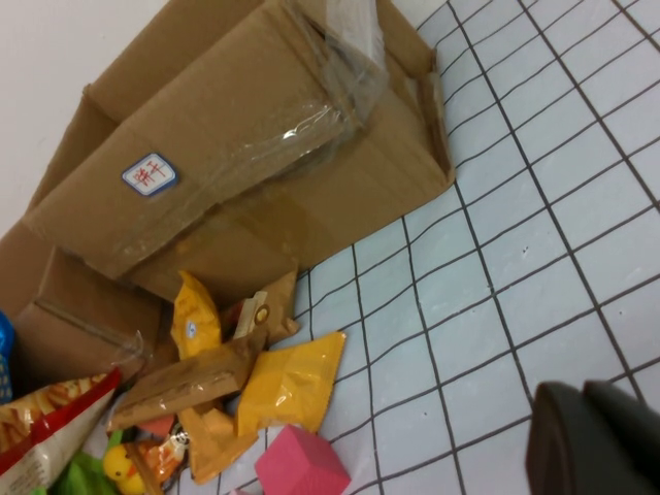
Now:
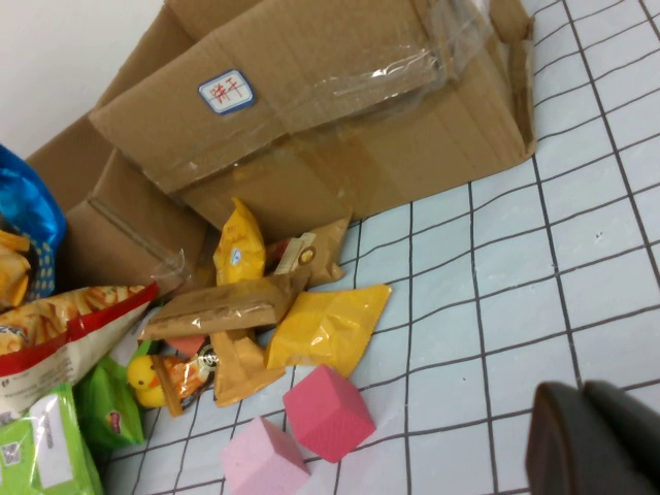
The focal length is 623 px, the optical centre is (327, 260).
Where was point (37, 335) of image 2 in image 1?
[2, 443]
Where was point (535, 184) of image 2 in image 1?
[461, 209]
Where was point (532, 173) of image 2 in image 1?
[457, 199]
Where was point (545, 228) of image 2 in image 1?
[476, 251]
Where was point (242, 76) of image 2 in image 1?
[162, 158]
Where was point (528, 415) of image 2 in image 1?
[490, 438]
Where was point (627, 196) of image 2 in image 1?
[545, 207]
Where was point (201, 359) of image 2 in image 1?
[174, 438]
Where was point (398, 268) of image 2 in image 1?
[349, 312]
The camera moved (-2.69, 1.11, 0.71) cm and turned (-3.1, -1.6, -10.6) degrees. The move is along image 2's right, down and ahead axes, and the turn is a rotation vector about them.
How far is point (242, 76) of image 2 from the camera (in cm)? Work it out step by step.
Match in image 1: (162, 158)
Lens distortion: small
With the camera's turn undone = (162, 158) rotated by (3.1, 1.6, 10.6) degrees = (203, 97)
Disparity in x = 203 - 242 = -39 px
Pixels from centre = 203 - 327 = -124 px
Depth = (focal length * move right - pixels from centre * move ahead) / disparity = (623 * (-2.69) - (-124) * 0.71) / (-39) = (-1675.87 - (-88.04)) / (-39) = -1587.83 / (-39) = 40.7 cm
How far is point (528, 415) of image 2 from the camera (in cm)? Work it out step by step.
Match in image 1: (490, 438)
Lens distortion: small
With the camera's turn undone = (490, 438) rotated by (3.1, 1.6, 10.6) degrees = (474, 431)
Disparity in x = 474 - 528 = -54 px
Pixels from centre = 474 - 327 = 147 px
Depth = (focal length * move right - pixels from centre * move ahead) / disparity = (623 * (-2.69) - 147 * 0.71) / (-54) = (-1675.87 - 104.37) / (-54) = -1780.24 / (-54) = 33.0 cm
